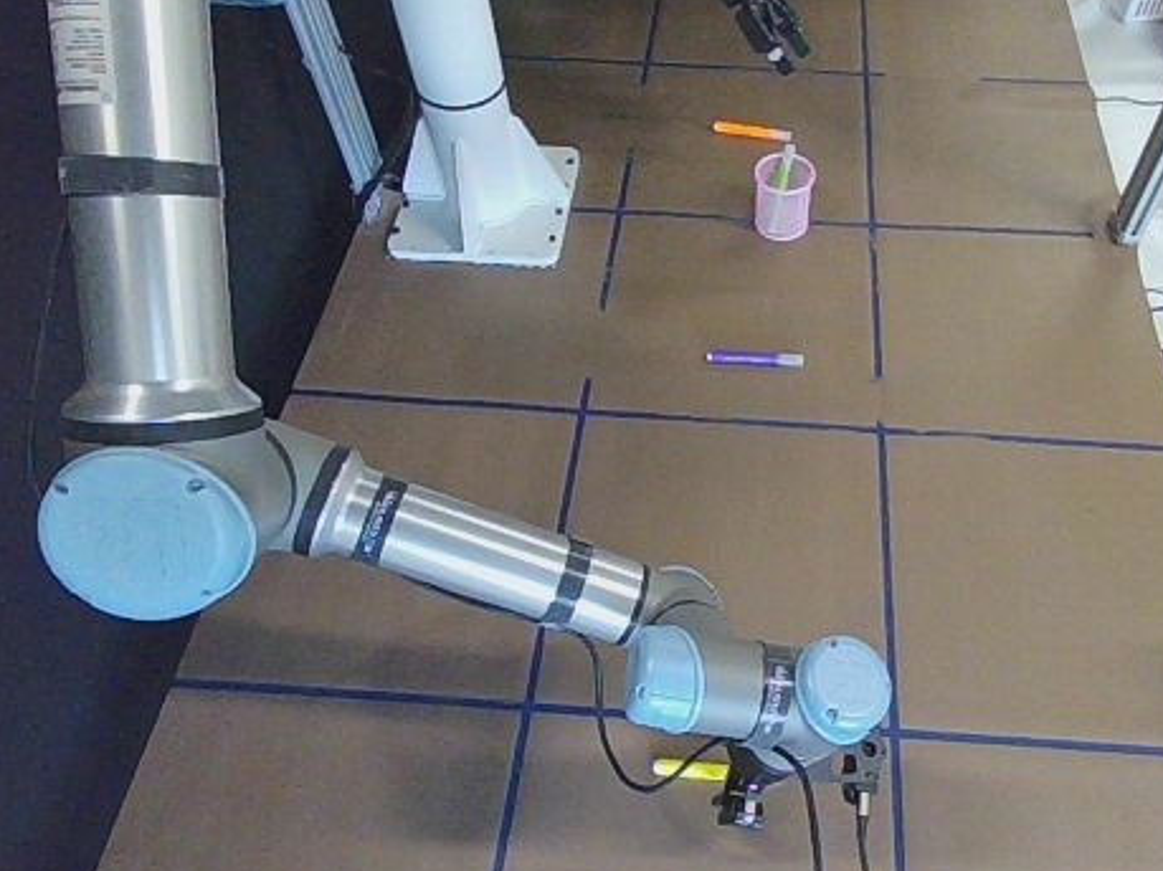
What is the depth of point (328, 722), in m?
1.013
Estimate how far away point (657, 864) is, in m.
0.931
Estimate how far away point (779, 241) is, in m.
1.444
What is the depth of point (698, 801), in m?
0.968
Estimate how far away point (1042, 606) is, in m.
1.094
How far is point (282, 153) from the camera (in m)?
1.378
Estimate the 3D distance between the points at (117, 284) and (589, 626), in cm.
43.0
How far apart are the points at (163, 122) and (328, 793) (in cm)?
69.7
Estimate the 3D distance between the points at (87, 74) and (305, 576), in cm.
69.6
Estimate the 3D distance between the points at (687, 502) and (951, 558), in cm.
32.9
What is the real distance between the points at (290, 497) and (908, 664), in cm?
67.6
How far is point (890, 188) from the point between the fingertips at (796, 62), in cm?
29.5
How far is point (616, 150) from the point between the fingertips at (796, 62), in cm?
38.3
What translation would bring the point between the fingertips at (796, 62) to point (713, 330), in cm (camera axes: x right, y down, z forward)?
-11.7, 37.2, 3.6
